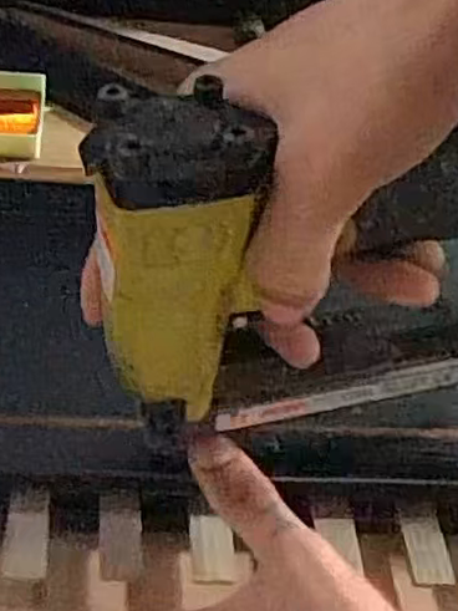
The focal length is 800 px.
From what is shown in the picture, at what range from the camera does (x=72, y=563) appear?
0.326m

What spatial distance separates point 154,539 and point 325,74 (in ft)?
0.680

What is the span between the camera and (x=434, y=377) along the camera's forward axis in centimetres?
31.7

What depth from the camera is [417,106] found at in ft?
0.689

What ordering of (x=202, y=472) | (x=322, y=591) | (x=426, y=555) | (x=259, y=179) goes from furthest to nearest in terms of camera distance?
(x=426, y=555)
(x=202, y=472)
(x=322, y=591)
(x=259, y=179)

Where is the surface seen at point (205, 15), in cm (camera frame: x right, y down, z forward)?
(-1.8, -22.5, 61.8)

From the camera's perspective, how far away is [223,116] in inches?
8.69

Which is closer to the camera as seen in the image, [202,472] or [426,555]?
[202,472]

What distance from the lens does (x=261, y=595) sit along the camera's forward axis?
278mm

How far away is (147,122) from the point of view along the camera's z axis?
213 millimetres

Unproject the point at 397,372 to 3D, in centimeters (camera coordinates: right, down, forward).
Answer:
(6.3, 2.5, 31.2)

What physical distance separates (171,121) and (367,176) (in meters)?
0.054

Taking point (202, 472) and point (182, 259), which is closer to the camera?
point (182, 259)

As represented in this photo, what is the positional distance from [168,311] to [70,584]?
143 millimetres

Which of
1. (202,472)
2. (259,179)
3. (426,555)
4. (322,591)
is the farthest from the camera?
(426,555)

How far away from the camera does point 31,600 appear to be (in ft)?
1.024

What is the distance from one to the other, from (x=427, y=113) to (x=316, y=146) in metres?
0.030

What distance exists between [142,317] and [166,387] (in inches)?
1.36

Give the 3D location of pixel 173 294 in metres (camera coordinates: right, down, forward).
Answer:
(-0.016, -0.003, 0.234)

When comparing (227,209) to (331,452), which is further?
(331,452)

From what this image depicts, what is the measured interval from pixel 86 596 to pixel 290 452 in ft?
0.329

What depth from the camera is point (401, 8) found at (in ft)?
0.698

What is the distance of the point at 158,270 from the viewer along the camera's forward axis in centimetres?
22.6
